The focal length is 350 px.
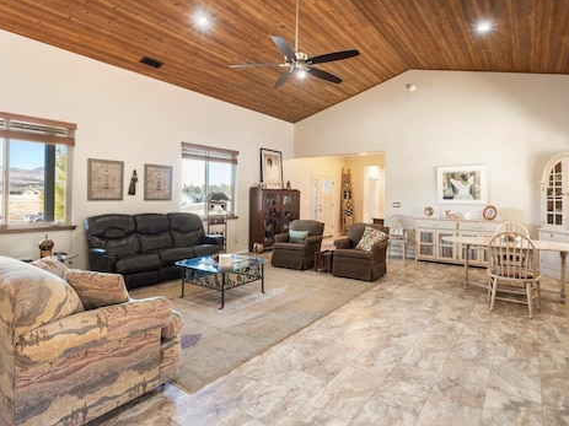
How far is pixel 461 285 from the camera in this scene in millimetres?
5243

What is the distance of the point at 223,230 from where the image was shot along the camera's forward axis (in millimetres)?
7395

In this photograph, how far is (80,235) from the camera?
5.21 m

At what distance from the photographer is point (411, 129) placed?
737 centimetres

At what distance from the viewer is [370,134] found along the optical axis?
7890 mm

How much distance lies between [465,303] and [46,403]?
431 cm

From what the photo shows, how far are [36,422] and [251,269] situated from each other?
301 centimetres

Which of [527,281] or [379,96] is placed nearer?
[527,281]

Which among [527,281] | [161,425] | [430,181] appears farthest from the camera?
[430,181]

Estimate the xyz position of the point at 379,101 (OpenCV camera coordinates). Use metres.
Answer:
(2.14, -2.53, 7.70)

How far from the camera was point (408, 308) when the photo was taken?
13.8ft

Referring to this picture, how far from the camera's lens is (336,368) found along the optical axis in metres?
2.78

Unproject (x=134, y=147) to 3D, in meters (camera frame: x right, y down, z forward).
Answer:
(-2.51, -1.10, 5.78)

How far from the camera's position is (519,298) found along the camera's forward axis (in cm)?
462

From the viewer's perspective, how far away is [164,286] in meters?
5.09

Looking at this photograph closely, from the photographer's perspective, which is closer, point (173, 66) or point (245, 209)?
point (173, 66)

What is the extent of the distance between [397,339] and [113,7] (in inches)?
190

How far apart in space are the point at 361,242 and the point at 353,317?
77.6 inches

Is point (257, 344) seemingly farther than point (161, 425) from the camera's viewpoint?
Yes

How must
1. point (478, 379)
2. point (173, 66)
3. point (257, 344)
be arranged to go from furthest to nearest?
point (173, 66) → point (257, 344) → point (478, 379)

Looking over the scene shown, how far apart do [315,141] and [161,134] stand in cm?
398

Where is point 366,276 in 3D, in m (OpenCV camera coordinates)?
(1.28, 0.98, 5.42)

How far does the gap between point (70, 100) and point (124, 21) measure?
4.83 feet
